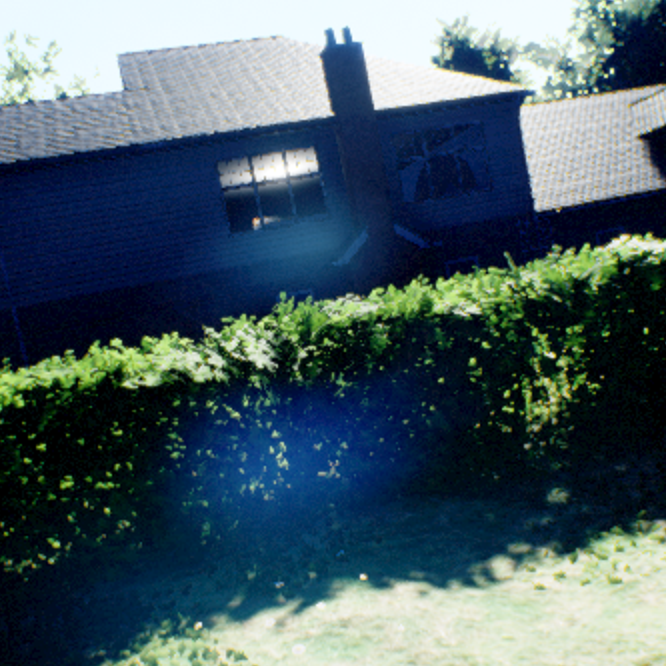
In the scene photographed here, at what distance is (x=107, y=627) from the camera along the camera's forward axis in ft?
18.4

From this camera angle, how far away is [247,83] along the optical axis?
1902cm

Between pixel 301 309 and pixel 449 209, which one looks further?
pixel 449 209

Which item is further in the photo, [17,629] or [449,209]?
[449,209]

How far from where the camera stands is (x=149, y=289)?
16206 mm

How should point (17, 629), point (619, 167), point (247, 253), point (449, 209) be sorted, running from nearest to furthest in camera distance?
point (17, 629) < point (247, 253) < point (449, 209) < point (619, 167)

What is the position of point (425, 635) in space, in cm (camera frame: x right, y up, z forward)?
(66, -222, 474)

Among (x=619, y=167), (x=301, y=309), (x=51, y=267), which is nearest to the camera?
(x=301, y=309)

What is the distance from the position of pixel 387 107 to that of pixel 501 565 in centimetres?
1445

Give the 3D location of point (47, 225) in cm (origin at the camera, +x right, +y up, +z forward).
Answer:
(-714, 270, 1551)

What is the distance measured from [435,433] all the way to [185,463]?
2.92 metres

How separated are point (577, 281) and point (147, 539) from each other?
6177 millimetres

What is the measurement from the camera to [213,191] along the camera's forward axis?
54.6 feet

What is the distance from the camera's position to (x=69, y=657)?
5.06 meters

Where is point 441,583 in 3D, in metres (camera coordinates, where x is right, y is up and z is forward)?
(0.92, -2.18, 5.64)

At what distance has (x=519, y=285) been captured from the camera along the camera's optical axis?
26.7ft

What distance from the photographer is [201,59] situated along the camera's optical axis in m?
20.6

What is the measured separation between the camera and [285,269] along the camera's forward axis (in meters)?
17.2

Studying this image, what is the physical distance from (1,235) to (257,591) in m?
13.0

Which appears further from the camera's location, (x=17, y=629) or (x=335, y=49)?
(x=335, y=49)

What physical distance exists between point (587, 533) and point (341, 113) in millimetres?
13349

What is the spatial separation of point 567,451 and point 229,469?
4.46 meters

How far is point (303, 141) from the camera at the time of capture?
17.3 m
